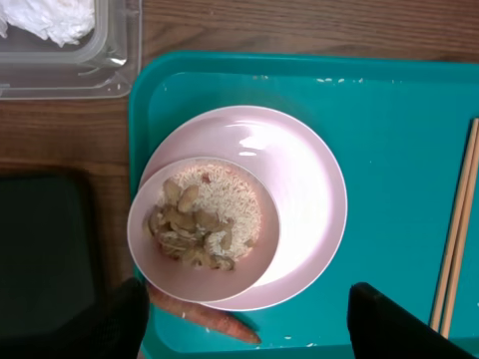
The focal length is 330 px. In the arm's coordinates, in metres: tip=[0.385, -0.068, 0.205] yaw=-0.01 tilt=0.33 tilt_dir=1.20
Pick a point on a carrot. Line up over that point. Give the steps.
Carrot: at (207, 317)
Where the gripper would land: (222, 188)
Gap right in the picture ~ -0.015 m
Gap up in the picture ~ -0.120 m
Picture right, in the arm's axes = (cos(yaw), sin(yaw)) = (cos(-0.01), sin(-0.01)) = (1.000, -0.010)
Picture up, in the arm's axes = (-sin(yaw), cos(yaw)) = (0.010, 1.000)
Move = gap right * picture right + gap up * picture up = -0.015 * (1.000, -0.010) + (-0.120) * (0.010, 1.000) = (-0.016, -0.120) m
New position = tip + move = (0.385, -0.068) + (-0.016, -0.120) = (0.369, -0.188) m
Distance to move = sqrt((-0.016)**2 + (-0.120)**2) = 0.121 m
Lined up already (within 0.02 m)? 0.121 >= 0.02, so no
